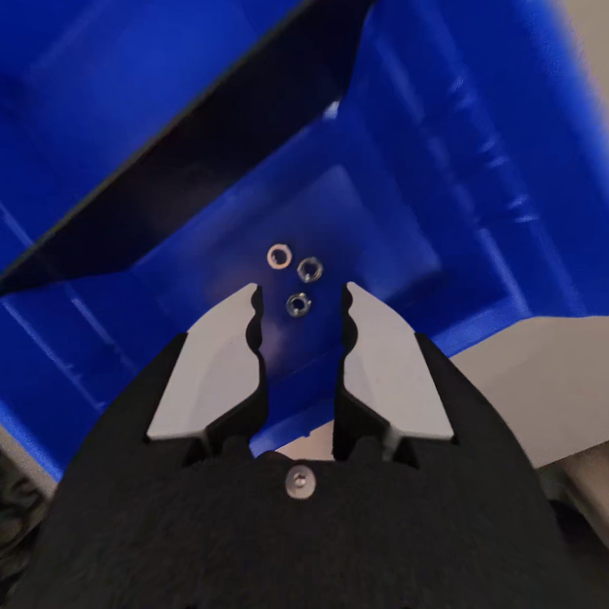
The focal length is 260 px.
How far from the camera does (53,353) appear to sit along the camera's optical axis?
4.67 inches

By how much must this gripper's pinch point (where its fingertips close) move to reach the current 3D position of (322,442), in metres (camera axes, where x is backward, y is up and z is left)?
(-0.065, -0.122, -0.016)

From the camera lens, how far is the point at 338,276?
17.7cm

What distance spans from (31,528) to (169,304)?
18.31 inches

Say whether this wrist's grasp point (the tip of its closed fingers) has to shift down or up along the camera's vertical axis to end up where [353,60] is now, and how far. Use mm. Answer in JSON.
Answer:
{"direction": "up", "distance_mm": 107}

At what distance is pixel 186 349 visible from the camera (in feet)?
0.280

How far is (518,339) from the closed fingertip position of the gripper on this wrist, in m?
0.160

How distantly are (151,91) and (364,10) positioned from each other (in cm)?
13.7

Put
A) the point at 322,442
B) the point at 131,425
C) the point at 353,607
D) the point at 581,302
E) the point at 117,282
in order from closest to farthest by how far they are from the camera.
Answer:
the point at 353,607 < the point at 131,425 < the point at 581,302 < the point at 117,282 < the point at 322,442

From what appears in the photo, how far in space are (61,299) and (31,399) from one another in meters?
0.053

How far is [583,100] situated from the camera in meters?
0.065

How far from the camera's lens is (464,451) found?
0.190 feet

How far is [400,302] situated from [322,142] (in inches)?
4.57

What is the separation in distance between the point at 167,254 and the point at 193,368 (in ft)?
0.435

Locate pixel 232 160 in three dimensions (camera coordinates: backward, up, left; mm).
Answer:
(-135, 76, 38)

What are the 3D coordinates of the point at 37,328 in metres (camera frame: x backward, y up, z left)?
(-0.118, -0.011, 0.124)

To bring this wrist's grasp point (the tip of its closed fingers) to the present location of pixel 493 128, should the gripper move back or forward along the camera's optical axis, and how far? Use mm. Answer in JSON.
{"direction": "back", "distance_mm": 55}

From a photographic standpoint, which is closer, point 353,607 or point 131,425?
point 353,607

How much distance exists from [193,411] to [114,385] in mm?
101

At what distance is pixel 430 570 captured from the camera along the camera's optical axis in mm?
39

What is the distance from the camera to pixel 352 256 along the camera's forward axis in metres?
0.173

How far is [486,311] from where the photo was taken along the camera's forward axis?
0.129m

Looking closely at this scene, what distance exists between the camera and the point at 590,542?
0.792 ft

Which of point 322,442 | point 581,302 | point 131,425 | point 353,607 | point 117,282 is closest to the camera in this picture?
point 353,607

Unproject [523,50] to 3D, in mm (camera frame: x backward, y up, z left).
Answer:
(-69, 68, -59)

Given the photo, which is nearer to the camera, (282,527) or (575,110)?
(282,527)
